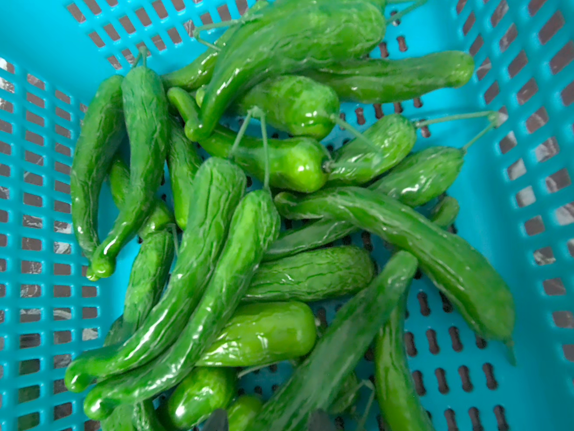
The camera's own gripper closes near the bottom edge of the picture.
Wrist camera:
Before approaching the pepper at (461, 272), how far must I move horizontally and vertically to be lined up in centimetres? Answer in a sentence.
The move is 7.2 cm right and 3.4 cm up.
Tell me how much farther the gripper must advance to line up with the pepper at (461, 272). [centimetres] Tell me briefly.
The pepper at (461, 272): 3.3 cm.
